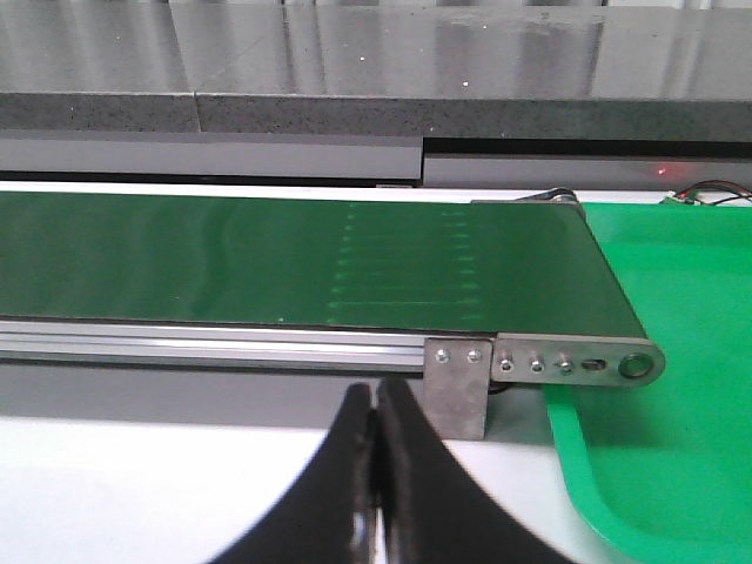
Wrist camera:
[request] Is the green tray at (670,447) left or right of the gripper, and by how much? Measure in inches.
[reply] It's 6.1 inches right.
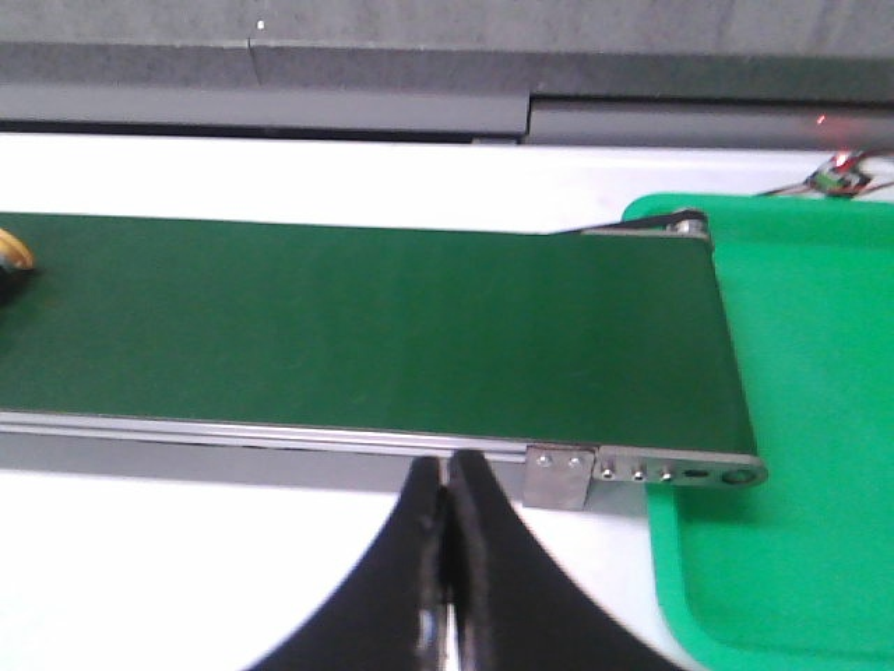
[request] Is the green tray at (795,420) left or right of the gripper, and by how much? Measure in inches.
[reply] It's 8.1 inches right.
